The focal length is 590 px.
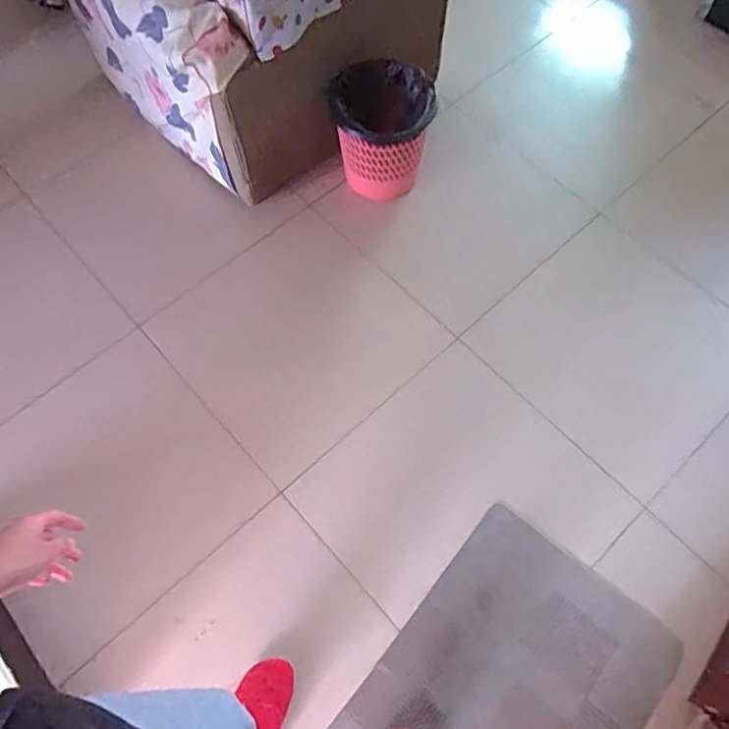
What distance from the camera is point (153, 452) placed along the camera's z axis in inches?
62.87

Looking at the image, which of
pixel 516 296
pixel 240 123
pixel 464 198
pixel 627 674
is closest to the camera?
pixel 627 674

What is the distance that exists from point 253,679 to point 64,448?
0.819 metres

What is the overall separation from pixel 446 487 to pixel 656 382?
2.202 ft

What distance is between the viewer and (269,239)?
1715mm

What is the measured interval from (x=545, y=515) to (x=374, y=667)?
51.9 centimetres

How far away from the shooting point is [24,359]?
6.058 feet

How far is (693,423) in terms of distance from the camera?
1.526m

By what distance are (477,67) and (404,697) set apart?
185.2cm

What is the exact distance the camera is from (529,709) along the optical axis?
1.242 metres

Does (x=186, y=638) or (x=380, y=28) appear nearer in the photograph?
(x=186, y=638)

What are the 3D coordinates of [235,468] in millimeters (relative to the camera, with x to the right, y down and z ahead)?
(-337, 270, 1530)

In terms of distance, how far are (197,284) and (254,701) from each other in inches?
43.13

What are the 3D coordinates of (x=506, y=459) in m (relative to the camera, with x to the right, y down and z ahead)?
(0.345, 0.231, 1.426)

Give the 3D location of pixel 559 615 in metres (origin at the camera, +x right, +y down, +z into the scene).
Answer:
(0.443, 0.570, 1.333)

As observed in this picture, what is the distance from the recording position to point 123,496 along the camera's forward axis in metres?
1.508

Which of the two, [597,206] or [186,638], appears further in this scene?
[597,206]

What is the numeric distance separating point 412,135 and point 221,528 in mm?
1099

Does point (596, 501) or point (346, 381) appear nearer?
point (596, 501)

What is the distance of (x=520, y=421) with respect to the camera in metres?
1.441

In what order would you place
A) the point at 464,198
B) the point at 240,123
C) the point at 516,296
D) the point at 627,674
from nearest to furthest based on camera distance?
1. the point at 627,674
2. the point at 240,123
3. the point at 516,296
4. the point at 464,198

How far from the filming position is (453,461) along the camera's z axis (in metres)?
1.451

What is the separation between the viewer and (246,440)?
5.167 feet
